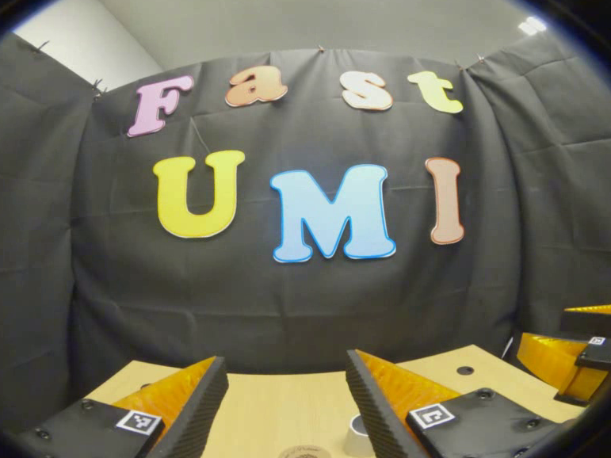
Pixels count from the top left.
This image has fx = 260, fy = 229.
The spot at pixel column 169, row 336 lies at roughly 26.4 inches from the camera.
Along the depth axis, the spot at pixel column 228, row 358 lies beyond the desktop located at column 266, row 418 by 11.6 inches.
In the comparison between the spot at pixel column 449, row 394 and the spot at pixel column 160, row 83, the closer to the camera is the spot at pixel column 449, row 394.
